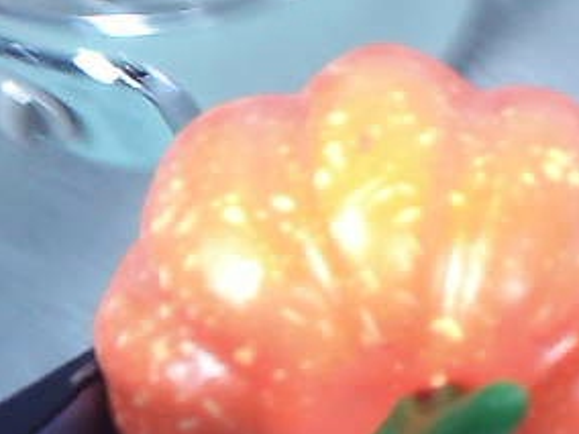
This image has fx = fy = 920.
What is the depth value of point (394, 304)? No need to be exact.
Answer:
4 inches
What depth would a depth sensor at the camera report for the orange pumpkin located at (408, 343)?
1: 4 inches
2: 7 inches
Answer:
1: 4 inches
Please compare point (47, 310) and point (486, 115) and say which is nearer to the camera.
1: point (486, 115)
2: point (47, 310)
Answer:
1: point (486, 115)
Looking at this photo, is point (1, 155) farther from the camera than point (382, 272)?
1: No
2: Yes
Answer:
2: Yes
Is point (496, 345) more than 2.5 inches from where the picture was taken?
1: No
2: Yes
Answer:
2: Yes
